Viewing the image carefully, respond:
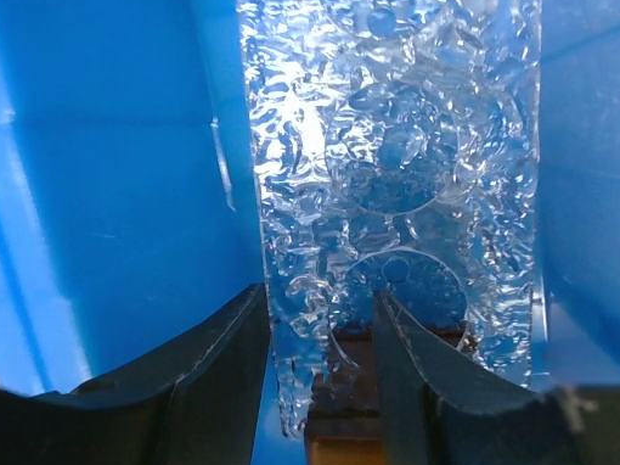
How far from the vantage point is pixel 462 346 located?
0.14 metres

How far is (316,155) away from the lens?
0.14m

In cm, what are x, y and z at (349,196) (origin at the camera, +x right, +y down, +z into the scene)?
(1.1, -1.0, 13.8)

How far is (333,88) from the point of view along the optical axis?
0.13 m

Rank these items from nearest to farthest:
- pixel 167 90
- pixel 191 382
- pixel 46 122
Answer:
pixel 191 382 → pixel 46 122 → pixel 167 90

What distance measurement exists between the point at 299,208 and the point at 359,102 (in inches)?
1.34

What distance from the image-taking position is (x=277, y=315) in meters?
0.14

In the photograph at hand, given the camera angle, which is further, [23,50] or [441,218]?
[441,218]

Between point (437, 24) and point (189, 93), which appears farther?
point (189, 93)

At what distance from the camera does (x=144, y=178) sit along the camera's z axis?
0.430 ft

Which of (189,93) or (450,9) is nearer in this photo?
(450,9)

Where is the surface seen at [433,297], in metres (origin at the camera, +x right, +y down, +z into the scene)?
(0.037, 0.019, 0.141)

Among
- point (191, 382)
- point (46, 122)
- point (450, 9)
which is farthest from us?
point (450, 9)

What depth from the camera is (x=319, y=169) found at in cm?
13.7

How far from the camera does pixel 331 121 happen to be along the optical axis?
0.440 ft

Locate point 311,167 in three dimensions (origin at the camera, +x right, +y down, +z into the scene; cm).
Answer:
(0.1, -1.8, 13.7)

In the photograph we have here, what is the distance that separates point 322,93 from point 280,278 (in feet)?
0.18

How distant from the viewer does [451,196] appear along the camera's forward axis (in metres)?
0.14

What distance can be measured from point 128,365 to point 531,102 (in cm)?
11.8

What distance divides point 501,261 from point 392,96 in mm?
57

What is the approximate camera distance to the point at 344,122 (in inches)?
5.27
